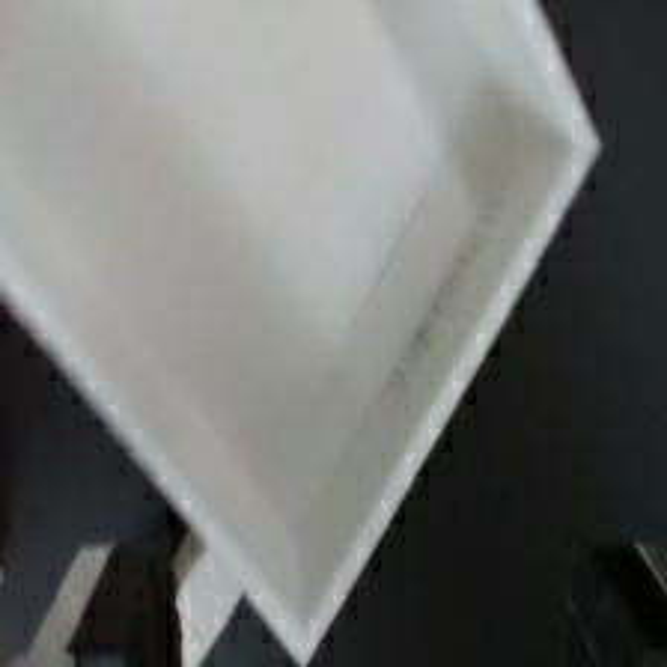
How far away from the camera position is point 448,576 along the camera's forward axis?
0.256 m

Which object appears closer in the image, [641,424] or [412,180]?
[412,180]

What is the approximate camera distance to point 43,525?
214 millimetres

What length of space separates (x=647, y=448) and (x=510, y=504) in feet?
0.284

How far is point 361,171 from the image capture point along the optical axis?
187 mm

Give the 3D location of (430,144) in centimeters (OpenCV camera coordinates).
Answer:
(3.7, -4.2, 19.0)

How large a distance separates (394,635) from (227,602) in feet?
0.319

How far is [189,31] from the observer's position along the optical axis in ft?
0.563

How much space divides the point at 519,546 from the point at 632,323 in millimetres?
92

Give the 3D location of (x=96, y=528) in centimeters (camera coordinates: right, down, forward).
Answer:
(-11.2, 5.2, 21.9)

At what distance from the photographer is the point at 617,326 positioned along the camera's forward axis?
0.254 meters

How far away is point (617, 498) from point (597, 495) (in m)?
0.015

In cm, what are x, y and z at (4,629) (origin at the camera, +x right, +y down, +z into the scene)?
(-15.5, 7.9, 21.8)

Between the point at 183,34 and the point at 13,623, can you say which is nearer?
the point at 183,34

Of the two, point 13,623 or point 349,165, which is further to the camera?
point 13,623

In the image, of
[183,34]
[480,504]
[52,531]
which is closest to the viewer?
[183,34]

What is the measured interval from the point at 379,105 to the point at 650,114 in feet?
0.508

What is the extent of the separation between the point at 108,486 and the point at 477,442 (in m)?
0.181

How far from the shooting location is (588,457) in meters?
0.263

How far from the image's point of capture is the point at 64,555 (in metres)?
0.218

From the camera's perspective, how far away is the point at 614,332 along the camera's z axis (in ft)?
0.835

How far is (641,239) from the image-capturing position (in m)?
0.250

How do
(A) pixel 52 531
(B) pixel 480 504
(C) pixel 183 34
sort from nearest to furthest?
(C) pixel 183 34 < (A) pixel 52 531 < (B) pixel 480 504
